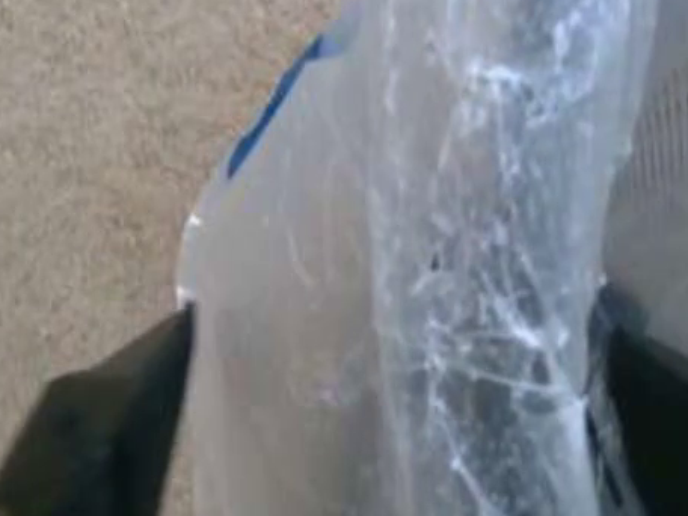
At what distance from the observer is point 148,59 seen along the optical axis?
347mm

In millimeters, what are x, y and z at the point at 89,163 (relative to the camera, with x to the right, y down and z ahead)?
(-114, -31, 332)

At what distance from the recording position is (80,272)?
1.047ft

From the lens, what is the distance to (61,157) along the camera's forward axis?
0.33m

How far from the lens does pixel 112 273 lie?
1.053 ft

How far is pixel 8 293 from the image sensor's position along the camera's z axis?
0.31 metres

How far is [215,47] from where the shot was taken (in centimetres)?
35.3

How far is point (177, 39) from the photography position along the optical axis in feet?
1.15

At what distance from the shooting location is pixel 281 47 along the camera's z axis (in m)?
0.36

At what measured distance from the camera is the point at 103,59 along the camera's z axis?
345 millimetres
